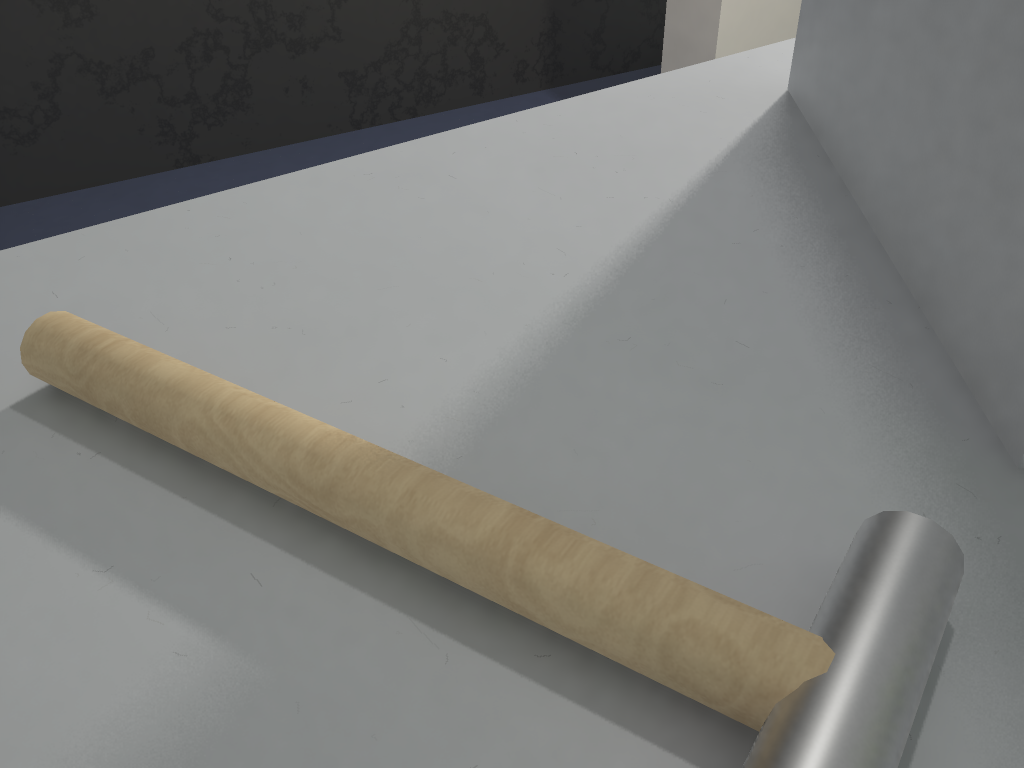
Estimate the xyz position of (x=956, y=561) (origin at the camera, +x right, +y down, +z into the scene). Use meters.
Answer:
(0.108, 0.043, 0.233)

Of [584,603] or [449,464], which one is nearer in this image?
[584,603]

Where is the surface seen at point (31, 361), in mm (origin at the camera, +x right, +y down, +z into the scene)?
(-159, -7, 315)

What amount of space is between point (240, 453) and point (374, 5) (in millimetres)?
2868

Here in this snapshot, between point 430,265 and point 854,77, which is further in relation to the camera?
point 854,77

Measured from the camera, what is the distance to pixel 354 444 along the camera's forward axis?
0.263 meters

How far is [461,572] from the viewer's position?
0.785 ft

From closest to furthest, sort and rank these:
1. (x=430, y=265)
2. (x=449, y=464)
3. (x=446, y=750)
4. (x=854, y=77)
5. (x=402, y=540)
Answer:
(x=446, y=750) < (x=402, y=540) < (x=449, y=464) < (x=430, y=265) < (x=854, y=77)

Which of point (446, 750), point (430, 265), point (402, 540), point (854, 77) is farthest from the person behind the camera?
point (854, 77)

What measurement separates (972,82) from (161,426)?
0.290 m

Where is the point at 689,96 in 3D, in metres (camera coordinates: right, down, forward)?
(0.106, -0.171, 0.568)

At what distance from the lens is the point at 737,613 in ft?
0.701

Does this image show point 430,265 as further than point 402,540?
Yes

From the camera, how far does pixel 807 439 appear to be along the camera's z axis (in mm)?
304

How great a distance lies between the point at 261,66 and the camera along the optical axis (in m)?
2.784

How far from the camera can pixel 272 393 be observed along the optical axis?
326 millimetres

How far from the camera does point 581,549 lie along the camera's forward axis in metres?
0.230

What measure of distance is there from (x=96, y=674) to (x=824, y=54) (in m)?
0.449

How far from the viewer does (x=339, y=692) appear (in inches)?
8.95

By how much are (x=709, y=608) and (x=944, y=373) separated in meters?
0.168

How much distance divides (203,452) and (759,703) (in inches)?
6.71

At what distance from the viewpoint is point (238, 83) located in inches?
109.16

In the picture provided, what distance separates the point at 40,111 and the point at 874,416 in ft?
8.887
